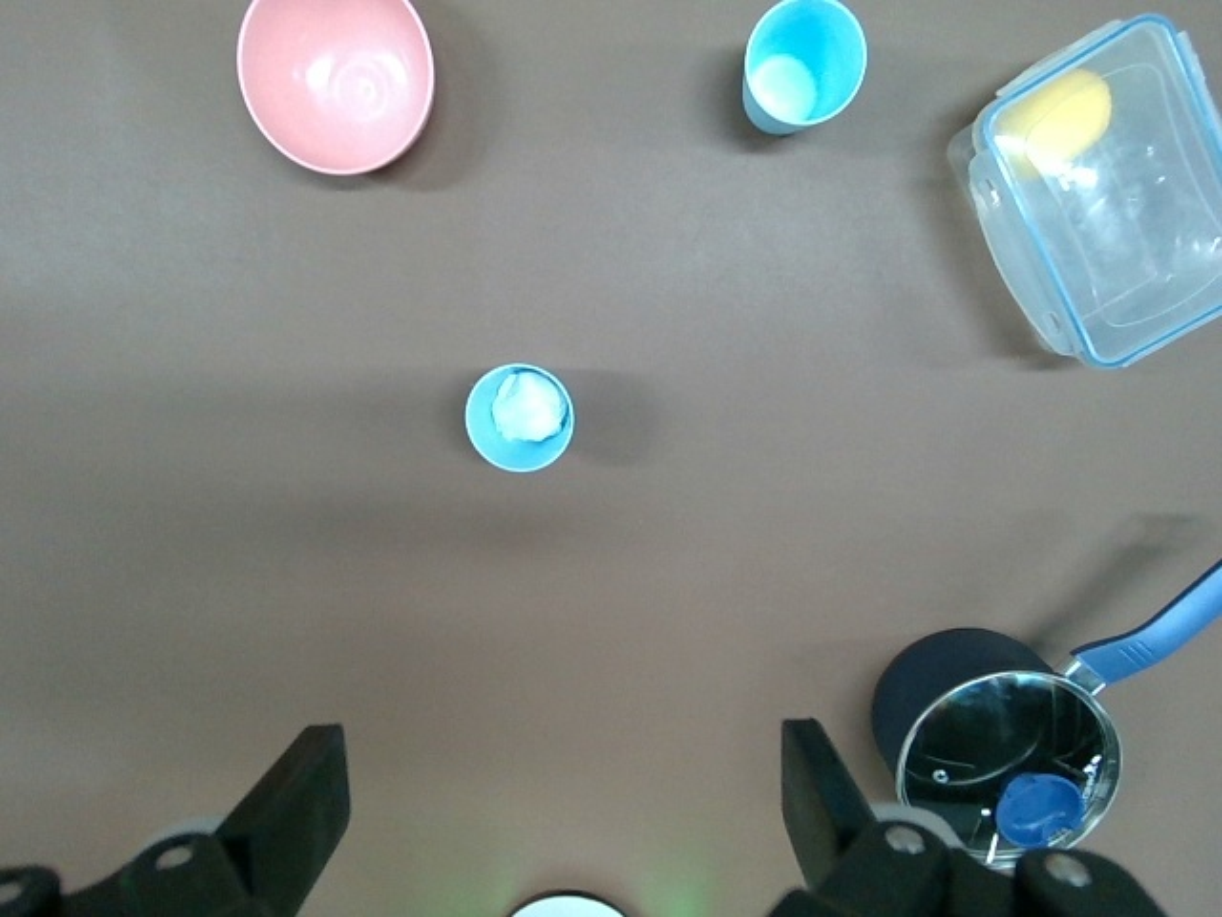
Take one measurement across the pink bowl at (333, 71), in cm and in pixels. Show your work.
Actual span ~ 13.3 cm
Edge pixels: (241, 87), (432, 87)
Span in the image = 432 - 241 = 191 px
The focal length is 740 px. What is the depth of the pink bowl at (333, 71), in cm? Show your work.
Distance from the camera = focal length * actual span / span in the image = 740 * 13.3 / 191 = 51.5 cm
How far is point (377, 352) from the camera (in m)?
0.592
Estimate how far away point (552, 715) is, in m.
0.664
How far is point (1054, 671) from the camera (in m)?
0.580
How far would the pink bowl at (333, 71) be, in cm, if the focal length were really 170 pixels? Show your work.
Distance from the camera = focal length * actual span / span in the image = 170 * 13.3 / 191 = 11.8 cm
